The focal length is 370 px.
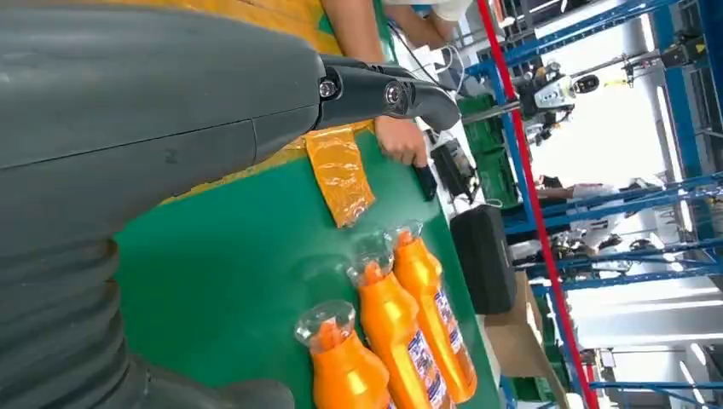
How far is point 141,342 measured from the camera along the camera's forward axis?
0.250m

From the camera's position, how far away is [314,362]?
36.7cm

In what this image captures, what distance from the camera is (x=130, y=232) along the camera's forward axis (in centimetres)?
26.2
